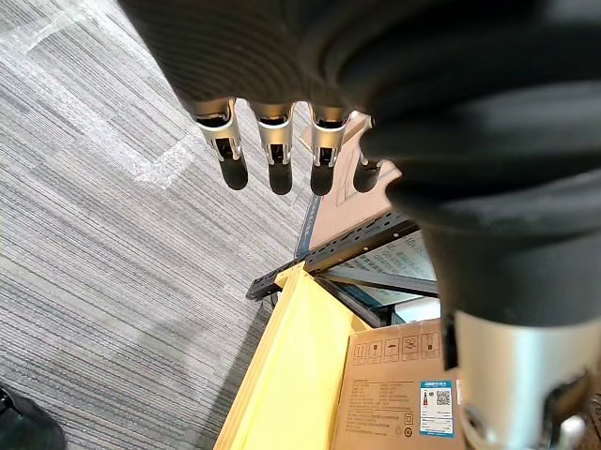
How much distance separates the camera from the point at (450, 303)?
(A) 3.1 cm (B) 6.3 cm
B
depth from camera for the point at (456, 365)
(A) 4.3 cm (B) 10.3 cm (C) 16.0 cm (D) 6.7 cm
D
Depth comparison between the point at (368, 112) and the point at (148, 264): which is farther?
(A) the point at (368, 112) (B) the point at (148, 264)
B
Would you say the point at (27, 25) lies more than 40 cm from where the camera is?
(A) Yes (B) No
A
